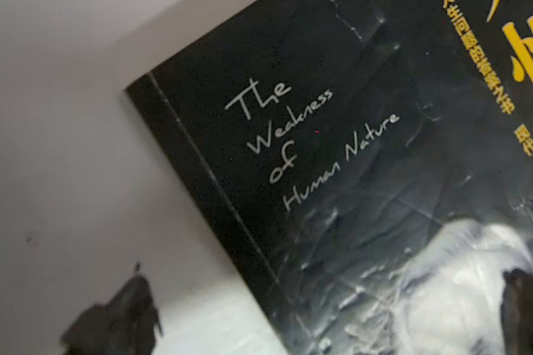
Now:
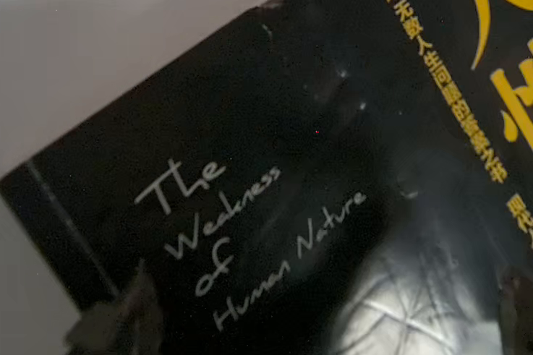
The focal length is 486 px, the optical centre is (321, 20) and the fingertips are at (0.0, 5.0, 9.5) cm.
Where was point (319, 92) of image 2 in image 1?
[362, 34]
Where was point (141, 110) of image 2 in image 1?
[228, 40]
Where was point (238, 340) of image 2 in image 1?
[301, 220]
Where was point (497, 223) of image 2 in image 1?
[506, 147]
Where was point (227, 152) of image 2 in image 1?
[292, 76]
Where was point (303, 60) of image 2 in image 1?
[350, 7]
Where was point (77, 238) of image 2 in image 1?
[183, 132]
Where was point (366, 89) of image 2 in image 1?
[399, 33]
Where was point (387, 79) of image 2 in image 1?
[416, 26]
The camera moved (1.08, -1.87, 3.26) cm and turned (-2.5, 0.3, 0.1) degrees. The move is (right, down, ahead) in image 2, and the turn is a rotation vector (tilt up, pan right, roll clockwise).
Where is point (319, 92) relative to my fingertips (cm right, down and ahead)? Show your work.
Match in image 1: (362, 34)
Lens distortion: small
Corrected for the turn = (362, 34) rotated by (2.5, -0.3, -0.1) degrees = (359, 13)
Disparity in y = 13 − 92 = -79 px
Pixels from centre = 13 − 20 = -7 px
Depth = (focal length × move down − pixels from centre × move ahead) ÷ disparity = (486 × (-1.87) − (-7) × 3.26) ÷ (-79) = (-908.82 − (-22.82)) ÷ (-79) = -886 ÷ (-79) = 11.2 cm
Right of the camera = (x − centre x) × depth ÷ focal length = (319 − 321) × 11.2 ÷ 486 = 0.0 cm
Down from the camera = (y − centre y) × depth ÷ focal length = (92 − 20) × 11.2 ÷ 486 = 1.7 cm
Offset = (right, down, depth) − fingertips = (0.0, 1.7, 11.2) − (0.0, 5.0, 9.5) = (0.0, -3.3, 1.7) cm
If I closed now, would that point be between the fingertips? no
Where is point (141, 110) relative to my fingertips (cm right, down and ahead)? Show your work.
Match in image 1: (228, 40)
Lens distortion: small
Corrected for the turn = (228, 40) rotated by (2.5, -0.3, -0.1) degrees = (225, 19)
Disparity in y = 19 − 110 = -91 px
Pixels from centre = 19 − 20 = -1 px
Depth = (focal length × move down − pixels from centre × move ahead) ÷ disparity = (486 × (-1.87) − (-1) × 3.26) ÷ (-91) = (-908.82 − (-3.26)) ÷ (-91) = -905.56 ÷ (-91) = 10.0 cm
Right of the camera = (x − centre x) × depth ÷ focal length = (141 − 321) × 10.0 ÷ 486 = -3.7 cm
Down from the camera = (y − centre y) × depth ÷ focal length = (110 − 20) × 10.0 ÷ 486 = 1.9 cm
Offset = (right, down, depth) − fingertips = (-3.7, 1.9, 10.0) − (0.0, 5.0, 9.5) = (-3.7, -3.1, 0.5) cm
If I closed now, would that point be between the fingertips? no
